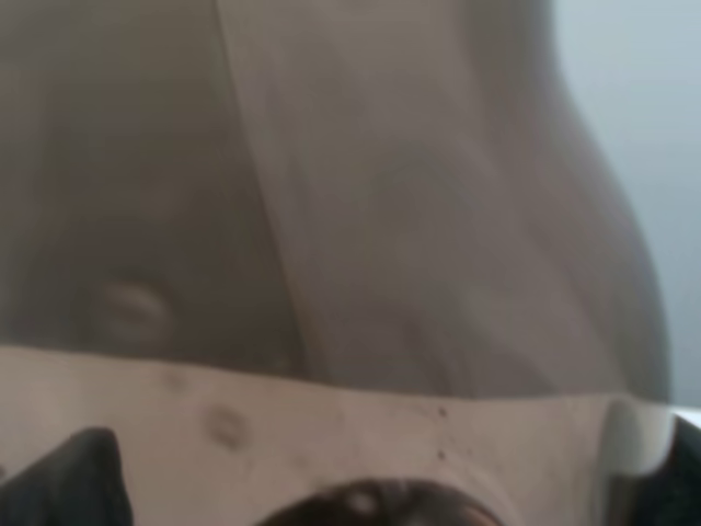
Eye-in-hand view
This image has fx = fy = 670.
Camera-to-point (596, 25) range, in centimetres? 32.0 centimetres
Taking 40 centimetres as the threshold, is point (587, 95) beyond it from the camera? Yes or no? No
From the camera's point of view, is point (601, 54) more than 70 centimetres away? Yes or no? No
What's the z-distance of point (620, 39) from the camera, in centimetres? 31.8 centimetres
